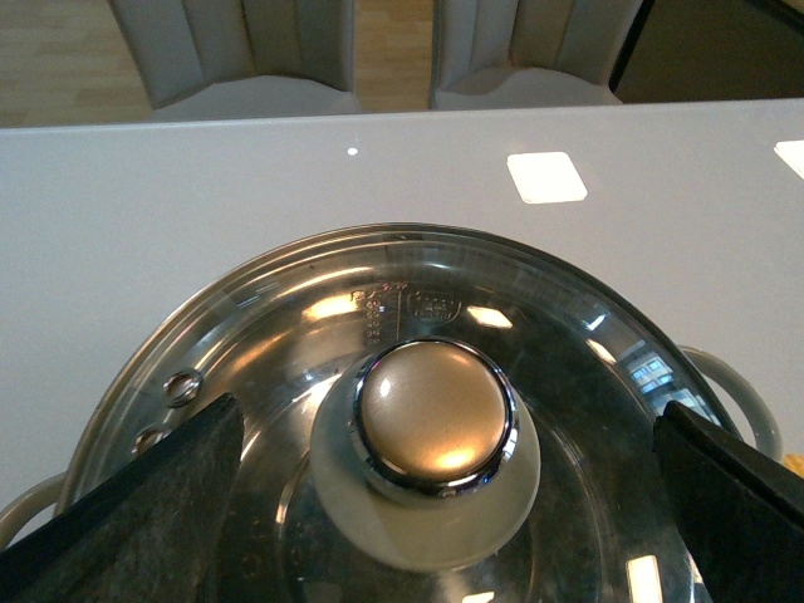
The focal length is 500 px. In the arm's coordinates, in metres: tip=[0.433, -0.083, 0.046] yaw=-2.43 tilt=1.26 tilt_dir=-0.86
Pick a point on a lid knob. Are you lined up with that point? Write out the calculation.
Lid knob: pixel (434, 434)
Where the gripper would land if lowered vertically: (434, 459)
Gap right in the image ≈ 0.000 m
Gap up in the image ≈ 0.006 m
Image right, in the arm's axes = (cos(yaw), sin(yaw)) = (cos(-2.43), sin(-2.43)) = (-0.757, -0.653)
Image up, in the arm's axes = (-sin(yaw), cos(yaw)) = (0.653, -0.757)
Move = gap right · image right + gap up · image up = 0.000 · (-0.757, -0.653) + 0.006 · (0.653, -0.757) = (0.004, -0.005) m
New position = tip + move = (0.433, -0.083) + (0.004, -0.005) = (0.437, -0.088) m
Distance to move = √(0.004² + (-0.005)²) = 0.006 m
Lined up (within 0.02 m)? 0.006 < 0.02, so yes
